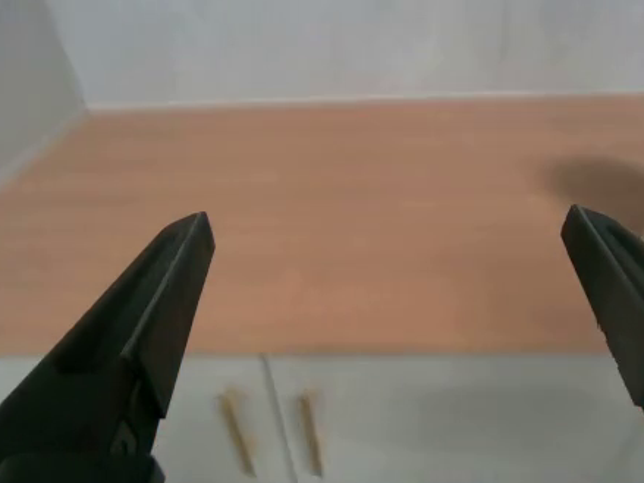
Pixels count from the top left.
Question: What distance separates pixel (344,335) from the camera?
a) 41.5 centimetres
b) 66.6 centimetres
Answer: a) 41.5 centimetres

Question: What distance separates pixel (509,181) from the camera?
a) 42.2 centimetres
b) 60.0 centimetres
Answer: b) 60.0 centimetres

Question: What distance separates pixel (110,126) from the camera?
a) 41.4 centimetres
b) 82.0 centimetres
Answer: b) 82.0 centimetres

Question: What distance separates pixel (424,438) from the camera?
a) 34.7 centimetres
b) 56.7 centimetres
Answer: b) 56.7 centimetres

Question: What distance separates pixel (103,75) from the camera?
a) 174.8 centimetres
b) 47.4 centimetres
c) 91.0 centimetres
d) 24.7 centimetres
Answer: c) 91.0 centimetres

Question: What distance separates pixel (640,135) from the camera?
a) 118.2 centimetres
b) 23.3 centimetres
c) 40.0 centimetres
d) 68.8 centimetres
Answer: d) 68.8 centimetres

